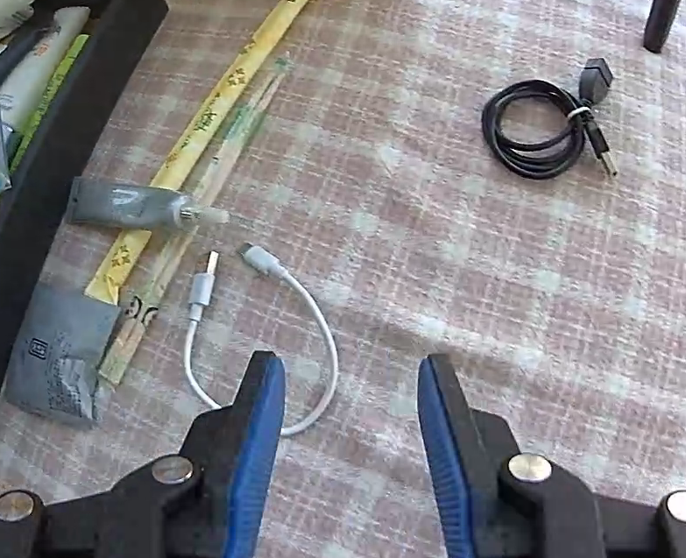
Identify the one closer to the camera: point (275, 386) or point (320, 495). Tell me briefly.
Of point (275, 386) and point (320, 495), the camera is closer to point (275, 386).

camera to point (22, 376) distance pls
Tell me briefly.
Point (22, 376) lies at roughly 26.5 centimetres from the camera.

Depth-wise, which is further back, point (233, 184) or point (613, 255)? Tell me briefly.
Comparing point (613, 255) and point (233, 184), the more distant object is point (233, 184).

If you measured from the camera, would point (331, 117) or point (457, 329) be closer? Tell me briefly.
The nearer to the camera, of point (331, 117) and point (457, 329), is point (457, 329).

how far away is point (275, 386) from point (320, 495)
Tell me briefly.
In the real scene, point (320, 495) and point (275, 386) are separated by 14.7 centimetres, point to point.

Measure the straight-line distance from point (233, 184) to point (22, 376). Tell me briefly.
The straight-line distance between point (233, 184) and point (22, 376) is 16.6 centimetres.

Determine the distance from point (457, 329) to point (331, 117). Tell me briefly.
The straight-line distance between point (457, 329) and point (331, 117) is 13.7 centimetres.

